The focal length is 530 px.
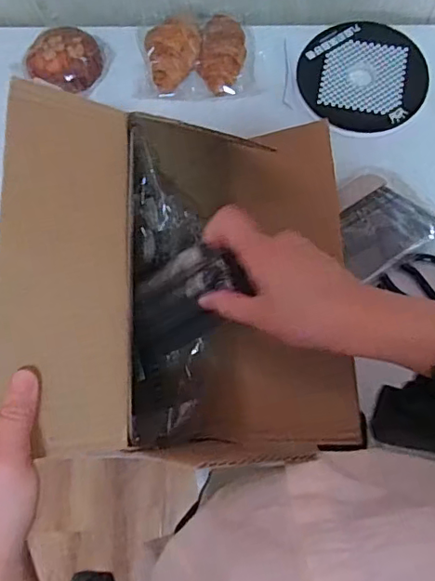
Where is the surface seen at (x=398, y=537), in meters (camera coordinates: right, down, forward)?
(0.082, 0.110, 0.249)

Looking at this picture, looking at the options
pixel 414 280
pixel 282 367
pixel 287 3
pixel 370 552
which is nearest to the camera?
pixel 370 552

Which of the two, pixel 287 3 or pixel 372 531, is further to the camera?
pixel 287 3

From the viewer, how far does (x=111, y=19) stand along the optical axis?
0.779 m

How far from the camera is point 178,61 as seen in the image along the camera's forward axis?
702mm

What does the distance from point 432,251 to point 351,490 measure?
411 mm

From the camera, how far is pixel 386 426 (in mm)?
359

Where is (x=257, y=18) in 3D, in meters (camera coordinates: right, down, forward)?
(0.059, -0.402, 0.739)

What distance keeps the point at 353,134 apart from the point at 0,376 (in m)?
0.551

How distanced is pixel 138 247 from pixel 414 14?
1.766 feet

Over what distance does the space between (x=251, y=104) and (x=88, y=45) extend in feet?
0.791

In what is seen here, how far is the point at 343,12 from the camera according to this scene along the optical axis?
728mm

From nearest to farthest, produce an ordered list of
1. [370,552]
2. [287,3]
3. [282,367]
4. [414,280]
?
[370,552] → [282,367] → [414,280] → [287,3]

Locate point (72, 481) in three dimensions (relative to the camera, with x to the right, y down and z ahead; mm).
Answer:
(-326, 424, 1269)

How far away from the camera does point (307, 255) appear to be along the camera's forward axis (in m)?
0.354

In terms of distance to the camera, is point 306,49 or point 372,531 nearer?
point 372,531

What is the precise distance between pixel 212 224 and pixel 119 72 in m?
0.460

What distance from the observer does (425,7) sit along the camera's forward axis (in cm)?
71.1

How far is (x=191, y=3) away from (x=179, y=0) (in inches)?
0.69

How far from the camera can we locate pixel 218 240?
369 millimetres

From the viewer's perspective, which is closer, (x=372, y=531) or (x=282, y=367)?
(x=372, y=531)

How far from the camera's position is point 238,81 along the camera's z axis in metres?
0.717

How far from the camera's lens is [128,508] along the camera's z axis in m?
1.306
